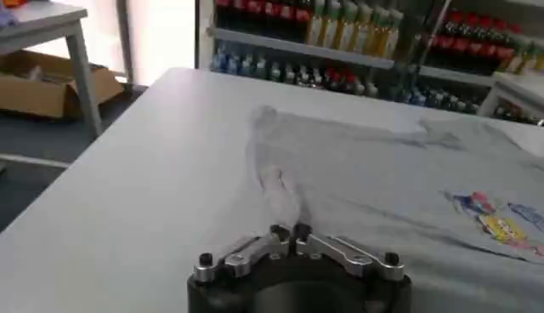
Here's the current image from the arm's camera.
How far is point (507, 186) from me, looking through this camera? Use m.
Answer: 0.426 m
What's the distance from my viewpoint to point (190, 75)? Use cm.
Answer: 58.3 cm
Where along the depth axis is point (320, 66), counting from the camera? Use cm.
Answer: 151.6 cm
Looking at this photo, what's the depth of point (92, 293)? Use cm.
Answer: 20.5 cm
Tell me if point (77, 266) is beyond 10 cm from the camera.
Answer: Yes
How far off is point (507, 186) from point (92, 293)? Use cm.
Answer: 54.4 cm
